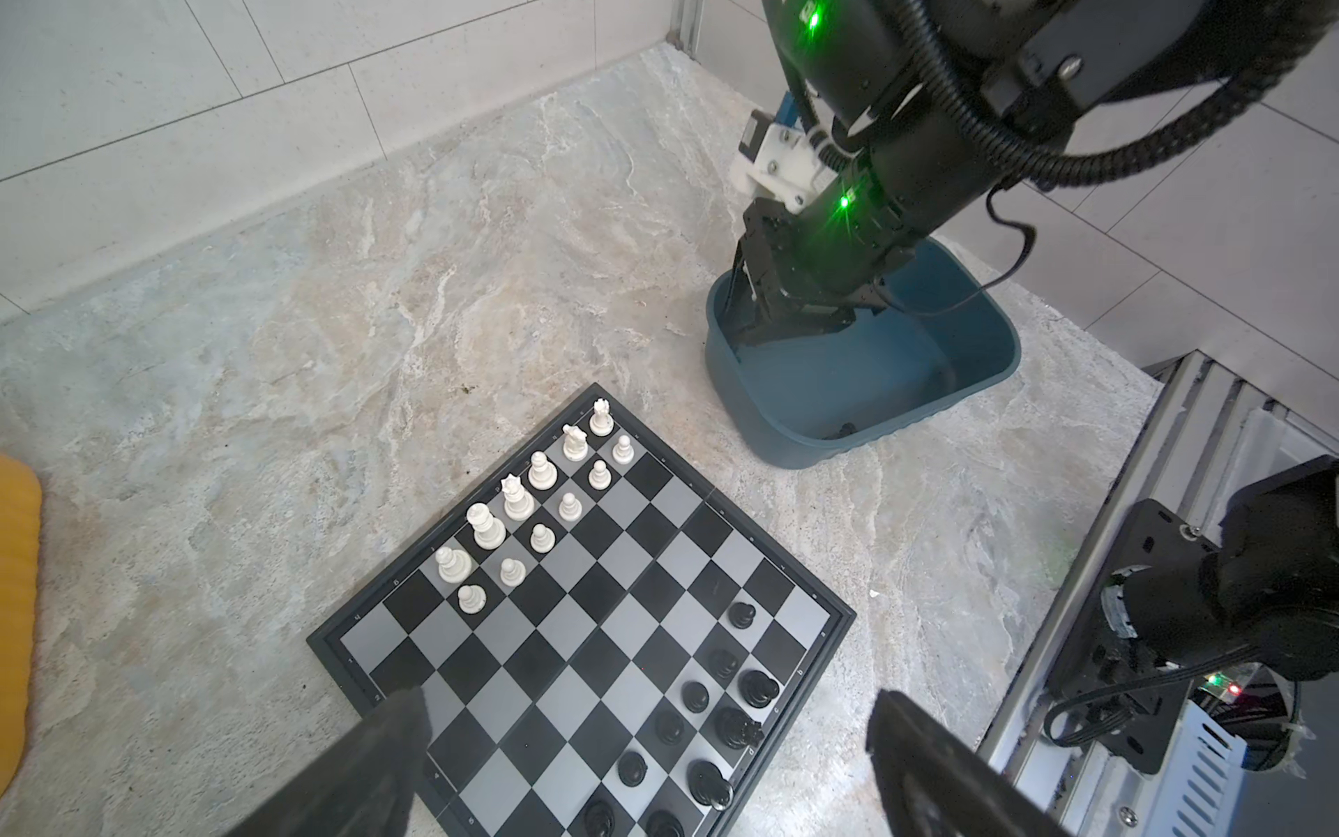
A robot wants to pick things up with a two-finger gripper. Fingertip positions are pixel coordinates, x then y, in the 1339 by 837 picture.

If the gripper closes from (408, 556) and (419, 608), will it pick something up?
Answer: No

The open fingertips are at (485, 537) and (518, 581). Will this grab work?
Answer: No

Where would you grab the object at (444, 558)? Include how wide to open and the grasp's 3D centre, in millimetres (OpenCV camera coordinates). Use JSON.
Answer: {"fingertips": [[450, 540], [462, 590]], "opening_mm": 33, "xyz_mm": [-123, 72, 302]}

